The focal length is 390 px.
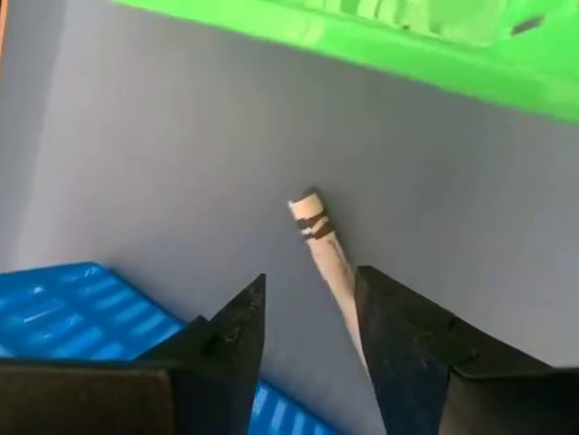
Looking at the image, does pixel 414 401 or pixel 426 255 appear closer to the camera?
pixel 414 401

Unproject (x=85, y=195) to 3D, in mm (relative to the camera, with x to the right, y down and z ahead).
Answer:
(-75, -8, 138)

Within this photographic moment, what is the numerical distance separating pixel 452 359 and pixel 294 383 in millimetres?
84

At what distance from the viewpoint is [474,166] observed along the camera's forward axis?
0.346ft

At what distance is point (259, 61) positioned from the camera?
11.3cm

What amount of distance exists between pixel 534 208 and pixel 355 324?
2.31 inches

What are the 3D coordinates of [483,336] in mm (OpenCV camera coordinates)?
(33, 20, 68)

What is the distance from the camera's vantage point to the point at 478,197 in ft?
0.350

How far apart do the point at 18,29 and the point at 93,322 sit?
10.4cm

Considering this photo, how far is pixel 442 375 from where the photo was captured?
6.2 cm

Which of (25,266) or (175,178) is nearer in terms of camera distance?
(175,178)

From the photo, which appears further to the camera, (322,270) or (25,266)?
(25,266)

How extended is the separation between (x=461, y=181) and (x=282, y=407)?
0.295 ft

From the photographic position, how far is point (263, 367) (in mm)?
135

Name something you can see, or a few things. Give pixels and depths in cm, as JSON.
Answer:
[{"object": "pale crayon", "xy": [325, 242], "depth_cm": 11.7}]

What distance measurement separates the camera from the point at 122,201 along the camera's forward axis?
13.5cm

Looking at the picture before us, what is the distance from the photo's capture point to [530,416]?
4.4 centimetres

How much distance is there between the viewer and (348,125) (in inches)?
4.37
